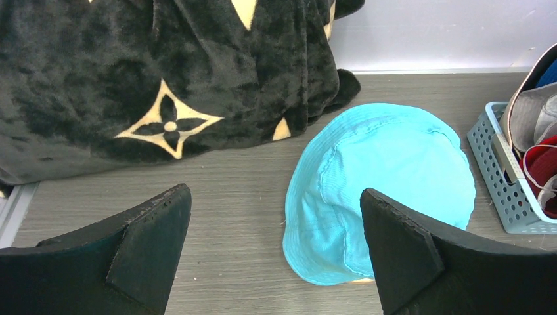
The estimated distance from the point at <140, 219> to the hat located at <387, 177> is 19.8 centimetres.
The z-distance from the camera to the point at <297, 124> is 49.8 centimetres.
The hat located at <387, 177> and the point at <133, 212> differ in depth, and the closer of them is the point at <133, 212>.
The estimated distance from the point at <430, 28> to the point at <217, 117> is 46.4 centimetres.
